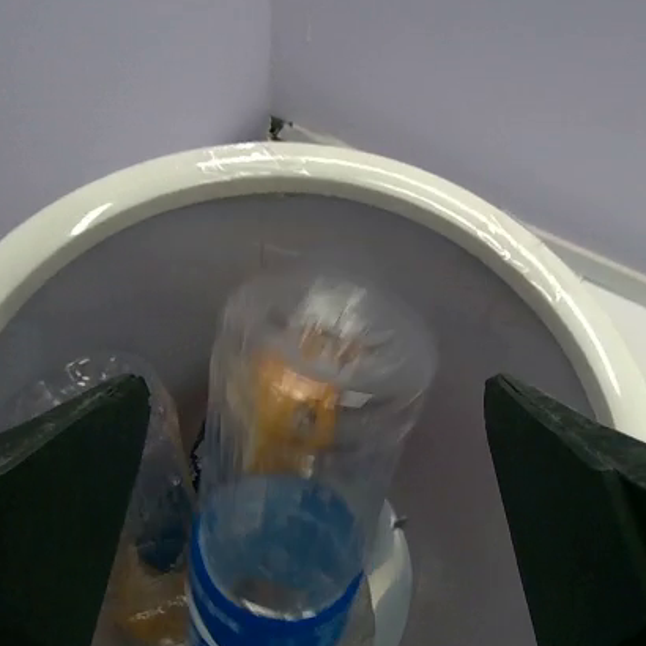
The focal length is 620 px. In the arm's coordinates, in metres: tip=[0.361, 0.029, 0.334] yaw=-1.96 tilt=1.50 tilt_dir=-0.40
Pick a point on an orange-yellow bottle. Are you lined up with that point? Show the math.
Orange-yellow bottle: at (287, 397)
Going straight down, the gripper lands at: (286, 528)
Offset right in the picture ≈ -0.002 m
Offset up in the picture ≈ 0.070 m
Picture right, in the arm's axes = (cos(yaw), sin(yaw)) = (cos(-1.96), sin(-1.96)) = (-0.379, -0.925)
Picture up, in the arm's axes = (-sin(yaw), cos(yaw)) = (0.925, -0.379)
Move = offset right × picture right + offset up × picture up = -0.002 × (-0.379, -0.925) + 0.070 × (0.925, -0.379) = (0.066, -0.025) m
Target = tip + move = (0.361, 0.029) + (0.066, -0.025) = (0.427, 0.004) m
Distance to move = √(0.066² + (-0.025)²) = 0.071 m
Lined up (within 0.02 m)? 0.071 ≥ 0.02, so no
